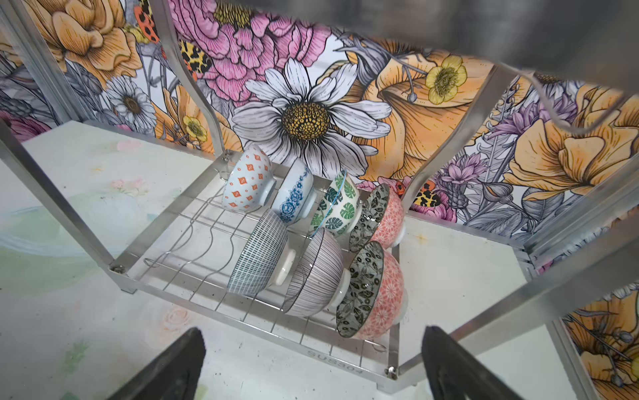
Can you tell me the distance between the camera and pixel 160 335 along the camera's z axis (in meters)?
0.296

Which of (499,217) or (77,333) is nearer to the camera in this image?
(77,333)

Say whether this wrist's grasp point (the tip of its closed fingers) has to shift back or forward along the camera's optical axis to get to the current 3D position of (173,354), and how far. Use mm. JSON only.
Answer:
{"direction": "back", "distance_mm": 21}

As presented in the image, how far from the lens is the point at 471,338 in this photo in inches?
6.19

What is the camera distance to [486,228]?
530mm

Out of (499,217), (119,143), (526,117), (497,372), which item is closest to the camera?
(497,372)

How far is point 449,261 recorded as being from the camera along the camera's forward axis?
438 mm

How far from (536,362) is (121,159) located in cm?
85.9

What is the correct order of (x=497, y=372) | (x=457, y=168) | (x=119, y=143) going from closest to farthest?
(x=497, y=372) < (x=457, y=168) < (x=119, y=143)

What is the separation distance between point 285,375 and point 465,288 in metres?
0.337

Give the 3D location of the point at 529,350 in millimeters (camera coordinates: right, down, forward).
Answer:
(337, 200, 346)

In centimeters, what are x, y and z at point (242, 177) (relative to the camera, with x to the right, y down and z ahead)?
(-10.7, -4.8, 33.7)

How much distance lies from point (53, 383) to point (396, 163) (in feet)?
1.951

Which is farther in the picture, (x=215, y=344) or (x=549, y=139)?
(x=549, y=139)

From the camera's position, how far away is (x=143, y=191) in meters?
0.456

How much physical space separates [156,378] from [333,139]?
0.465m

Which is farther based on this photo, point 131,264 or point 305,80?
point 305,80

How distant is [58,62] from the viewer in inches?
21.03

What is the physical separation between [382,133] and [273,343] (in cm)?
39.4

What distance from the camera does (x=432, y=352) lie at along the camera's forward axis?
81 mm

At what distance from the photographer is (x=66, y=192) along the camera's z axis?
43.2 centimetres

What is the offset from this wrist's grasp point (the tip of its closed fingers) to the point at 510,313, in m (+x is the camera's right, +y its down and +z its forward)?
(0.116, 0.004, 0.035)

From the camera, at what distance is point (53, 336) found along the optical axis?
0.280 m

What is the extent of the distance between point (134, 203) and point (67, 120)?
0.420m

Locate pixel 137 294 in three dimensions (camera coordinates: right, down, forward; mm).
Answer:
(-256, 112, 326)

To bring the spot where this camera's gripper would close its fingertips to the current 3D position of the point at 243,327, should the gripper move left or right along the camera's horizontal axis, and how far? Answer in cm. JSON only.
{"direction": "left", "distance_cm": 9.4}

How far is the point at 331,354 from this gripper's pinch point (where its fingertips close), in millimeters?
253
